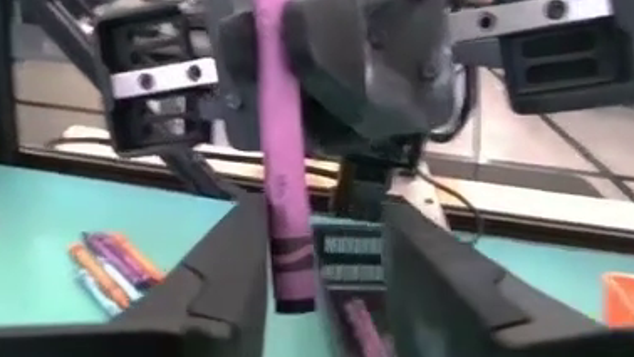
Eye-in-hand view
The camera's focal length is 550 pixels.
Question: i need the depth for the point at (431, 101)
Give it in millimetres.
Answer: 161

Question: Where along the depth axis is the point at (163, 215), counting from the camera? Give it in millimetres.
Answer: 515

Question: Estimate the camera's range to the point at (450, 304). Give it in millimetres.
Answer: 74

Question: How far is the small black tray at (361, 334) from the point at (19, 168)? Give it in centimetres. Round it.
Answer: 39

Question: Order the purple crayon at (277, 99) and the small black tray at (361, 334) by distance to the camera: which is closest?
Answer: purple crayon

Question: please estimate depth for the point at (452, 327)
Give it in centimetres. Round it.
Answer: 7

